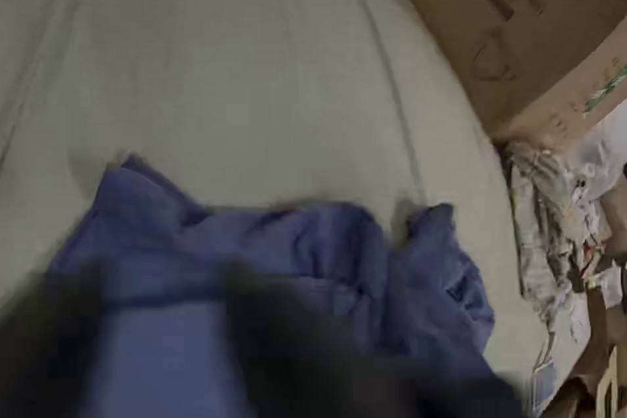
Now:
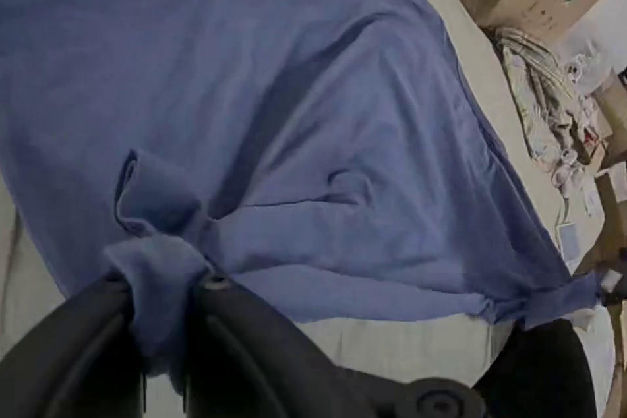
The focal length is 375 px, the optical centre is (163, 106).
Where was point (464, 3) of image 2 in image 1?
[477, 112]
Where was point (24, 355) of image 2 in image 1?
on the gripper
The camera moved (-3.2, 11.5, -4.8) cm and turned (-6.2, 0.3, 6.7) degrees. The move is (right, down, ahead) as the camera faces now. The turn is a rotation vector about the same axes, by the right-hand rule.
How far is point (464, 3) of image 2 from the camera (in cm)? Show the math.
Same point in image 1: (477, 112)
Lens distortion: too large to triangulate
Estimated depth ≈ 71.8 cm
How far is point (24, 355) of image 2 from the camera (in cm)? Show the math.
Same point in image 1: it moves with the camera, so can't triangulate
Estimated depth ≈ 6.1 cm
